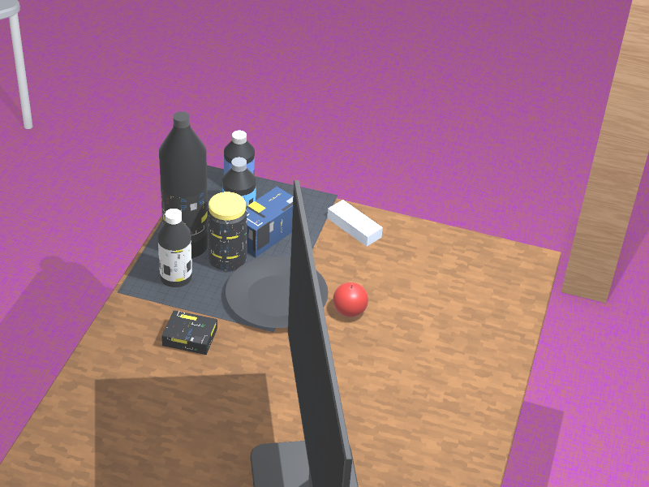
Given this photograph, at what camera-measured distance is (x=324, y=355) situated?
5.441ft

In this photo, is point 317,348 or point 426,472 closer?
point 317,348

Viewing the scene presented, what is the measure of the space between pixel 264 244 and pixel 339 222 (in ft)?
0.57

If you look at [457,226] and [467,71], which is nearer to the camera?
[457,226]

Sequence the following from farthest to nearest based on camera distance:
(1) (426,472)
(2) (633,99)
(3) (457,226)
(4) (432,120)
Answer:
(4) (432,120) → (3) (457,226) → (2) (633,99) → (1) (426,472)

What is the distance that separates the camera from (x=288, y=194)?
2.47 meters

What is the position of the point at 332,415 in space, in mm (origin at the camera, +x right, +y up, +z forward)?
(10, -224, 1618)

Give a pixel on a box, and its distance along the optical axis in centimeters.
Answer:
[189,332], 223.7 centimeters

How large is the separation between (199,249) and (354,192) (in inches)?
60.60

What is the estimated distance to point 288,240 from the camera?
247.6cm

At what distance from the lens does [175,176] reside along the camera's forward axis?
7.498 feet

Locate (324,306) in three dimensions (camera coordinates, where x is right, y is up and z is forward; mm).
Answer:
(1, -119, 2343)

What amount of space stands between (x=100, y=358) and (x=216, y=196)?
377 millimetres

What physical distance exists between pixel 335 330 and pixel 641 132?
1277mm

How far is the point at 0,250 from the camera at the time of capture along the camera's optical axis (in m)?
3.63

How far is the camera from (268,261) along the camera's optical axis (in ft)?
7.90

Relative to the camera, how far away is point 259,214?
7.943 ft

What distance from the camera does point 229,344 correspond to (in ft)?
7.41
